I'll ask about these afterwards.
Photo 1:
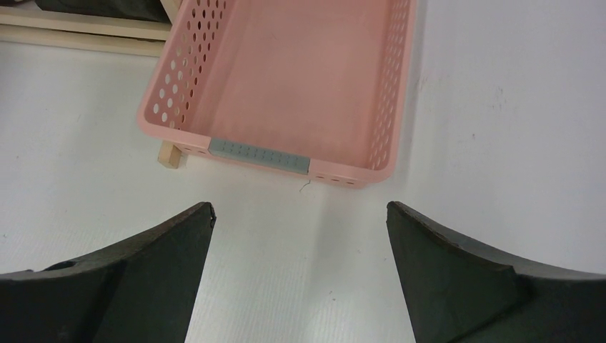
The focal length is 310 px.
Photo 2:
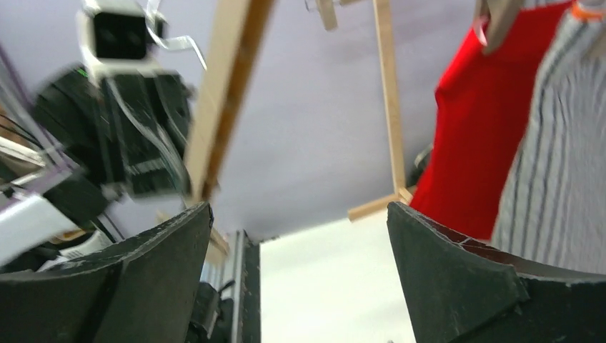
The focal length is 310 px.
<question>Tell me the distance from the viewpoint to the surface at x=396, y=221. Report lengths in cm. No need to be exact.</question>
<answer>14 cm</answer>
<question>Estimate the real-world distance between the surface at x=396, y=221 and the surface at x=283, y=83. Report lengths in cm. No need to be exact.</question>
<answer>55 cm</answer>
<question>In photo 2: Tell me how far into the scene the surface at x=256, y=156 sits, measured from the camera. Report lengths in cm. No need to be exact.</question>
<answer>71 cm</answer>
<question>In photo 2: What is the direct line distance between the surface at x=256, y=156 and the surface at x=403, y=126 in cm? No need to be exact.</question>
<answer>35 cm</answer>
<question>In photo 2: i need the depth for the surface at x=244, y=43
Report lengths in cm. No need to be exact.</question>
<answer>12 cm</answer>
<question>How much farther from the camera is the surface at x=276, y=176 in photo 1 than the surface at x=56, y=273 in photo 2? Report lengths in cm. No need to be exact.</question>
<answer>26 cm</answer>
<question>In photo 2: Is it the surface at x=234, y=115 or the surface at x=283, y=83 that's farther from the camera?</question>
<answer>The surface at x=283, y=83</answer>
